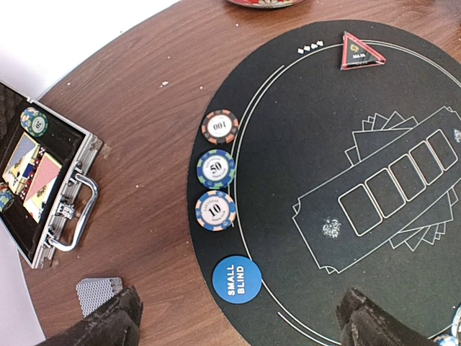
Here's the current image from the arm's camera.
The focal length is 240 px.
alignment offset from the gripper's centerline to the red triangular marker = Right: 0.155 m, then up: 0.127 m.
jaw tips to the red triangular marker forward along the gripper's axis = 0.241 m.
